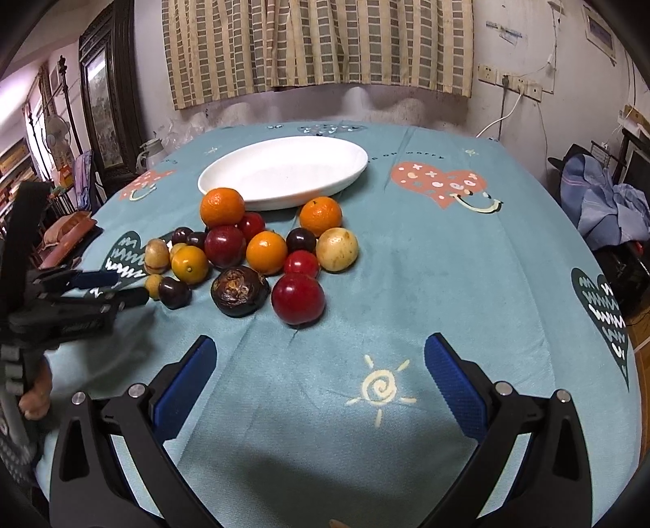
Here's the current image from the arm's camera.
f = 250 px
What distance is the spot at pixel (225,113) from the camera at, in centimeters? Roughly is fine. 109 centimetres
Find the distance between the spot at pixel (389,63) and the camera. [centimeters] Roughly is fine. 71 centimetres
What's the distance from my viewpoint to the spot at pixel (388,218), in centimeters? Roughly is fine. 27 centimetres
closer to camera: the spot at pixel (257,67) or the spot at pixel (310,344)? The spot at pixel (310,344)
